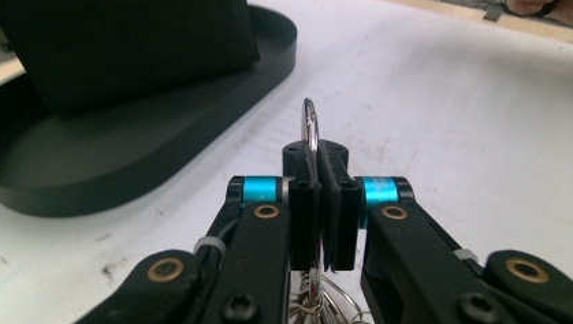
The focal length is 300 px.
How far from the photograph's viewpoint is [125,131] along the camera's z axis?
235mm

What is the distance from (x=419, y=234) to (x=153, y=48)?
0.264m

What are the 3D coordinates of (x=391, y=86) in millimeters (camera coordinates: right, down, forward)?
(103, -73, 289)

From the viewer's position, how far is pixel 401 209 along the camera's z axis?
75 millimetres

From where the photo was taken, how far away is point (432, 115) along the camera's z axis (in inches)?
10.22

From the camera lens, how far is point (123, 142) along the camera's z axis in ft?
0.744

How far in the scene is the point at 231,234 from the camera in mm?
76

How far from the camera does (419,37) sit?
36.5cm

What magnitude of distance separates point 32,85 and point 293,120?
0.215 m

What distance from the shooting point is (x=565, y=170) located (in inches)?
8.58

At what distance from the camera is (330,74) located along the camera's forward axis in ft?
0.989

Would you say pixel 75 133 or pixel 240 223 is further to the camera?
pixel 75 133

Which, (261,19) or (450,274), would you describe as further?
(261,19)

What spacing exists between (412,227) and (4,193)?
20.9 centimetres

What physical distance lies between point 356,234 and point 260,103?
0.200 m

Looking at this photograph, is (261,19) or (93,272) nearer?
(93,272)

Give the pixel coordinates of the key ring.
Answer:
(309, 125)

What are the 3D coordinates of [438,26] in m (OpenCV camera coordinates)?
(0.200, -0.179, 0.390)
